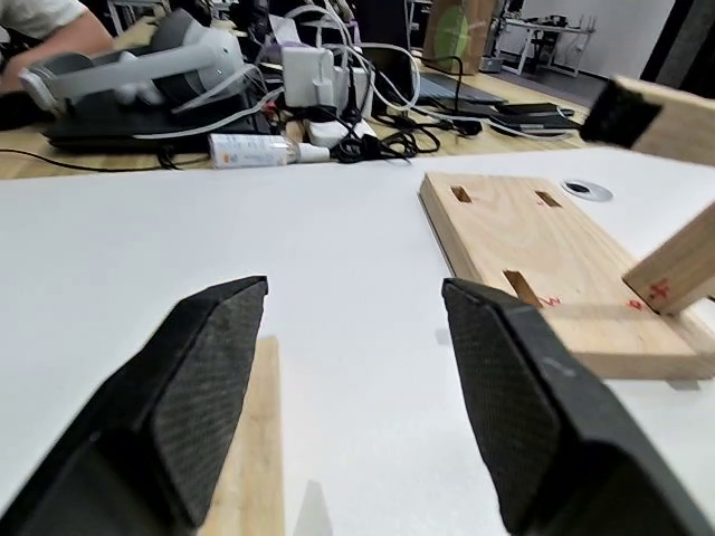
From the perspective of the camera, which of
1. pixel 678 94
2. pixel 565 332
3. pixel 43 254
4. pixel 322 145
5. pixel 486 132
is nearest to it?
pixel 678 94

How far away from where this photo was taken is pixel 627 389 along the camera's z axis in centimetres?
20.4

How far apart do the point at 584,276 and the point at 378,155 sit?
29.7 cm

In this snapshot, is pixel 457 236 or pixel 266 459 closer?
pixel 266 459

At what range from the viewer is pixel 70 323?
209 millimetres

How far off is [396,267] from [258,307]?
7.69 inches

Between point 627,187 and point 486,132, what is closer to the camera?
point 627,187

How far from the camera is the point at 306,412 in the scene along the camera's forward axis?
0.176m

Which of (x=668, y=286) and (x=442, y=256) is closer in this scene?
(x=668, y=286)

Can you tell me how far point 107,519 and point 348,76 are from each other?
0.565m

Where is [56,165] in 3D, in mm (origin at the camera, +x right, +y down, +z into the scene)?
(-342, -127, 386)

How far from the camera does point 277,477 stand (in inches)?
5.26

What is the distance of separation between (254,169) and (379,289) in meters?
0.244

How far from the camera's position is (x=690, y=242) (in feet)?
0.672

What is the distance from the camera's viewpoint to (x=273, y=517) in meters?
0.124

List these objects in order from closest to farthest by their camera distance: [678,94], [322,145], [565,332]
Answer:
[678,94], [565,332], [322,145]

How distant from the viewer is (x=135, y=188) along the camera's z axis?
344mm

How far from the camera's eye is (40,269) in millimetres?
242

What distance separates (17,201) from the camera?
308 mm

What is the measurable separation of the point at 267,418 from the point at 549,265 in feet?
0.733

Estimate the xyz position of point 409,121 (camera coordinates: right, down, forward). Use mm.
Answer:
(98, -281, 612)

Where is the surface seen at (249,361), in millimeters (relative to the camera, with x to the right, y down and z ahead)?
(-28, 23, 91)
